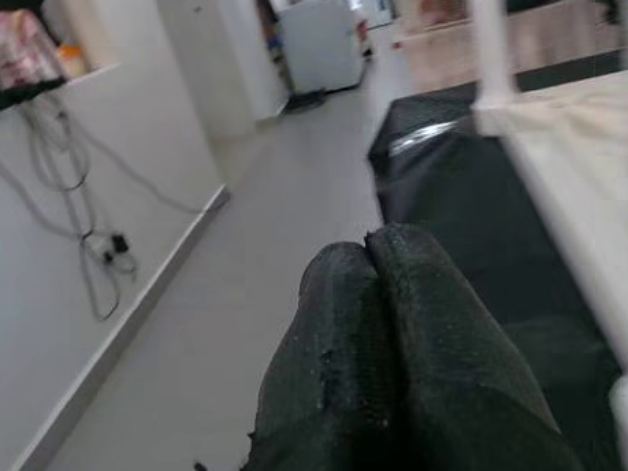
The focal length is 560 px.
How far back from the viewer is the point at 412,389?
6.3cm

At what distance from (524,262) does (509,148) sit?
21.6cm

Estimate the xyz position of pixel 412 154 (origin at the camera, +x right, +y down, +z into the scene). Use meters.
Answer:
(0.115, -0.096, 0.639)

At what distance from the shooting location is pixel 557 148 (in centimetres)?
50.4

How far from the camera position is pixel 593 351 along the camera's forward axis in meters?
0.284

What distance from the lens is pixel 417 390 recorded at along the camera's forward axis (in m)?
0.062

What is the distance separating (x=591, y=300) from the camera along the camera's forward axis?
314mm

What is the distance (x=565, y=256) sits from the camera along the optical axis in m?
0.364

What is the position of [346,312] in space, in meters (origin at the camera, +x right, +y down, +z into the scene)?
(0.004, 0.010, 0.071)

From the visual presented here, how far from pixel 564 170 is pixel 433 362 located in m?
0.440

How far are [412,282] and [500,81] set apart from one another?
57.6 cm

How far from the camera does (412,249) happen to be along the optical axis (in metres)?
0.084

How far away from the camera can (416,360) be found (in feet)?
0.211

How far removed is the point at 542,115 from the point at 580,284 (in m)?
0.296

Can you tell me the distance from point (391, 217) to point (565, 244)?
194 mm

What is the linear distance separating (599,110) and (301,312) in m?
0.581

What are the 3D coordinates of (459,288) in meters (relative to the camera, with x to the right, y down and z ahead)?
(0.020, 0.007, 0.075)

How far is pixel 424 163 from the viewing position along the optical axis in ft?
1.975
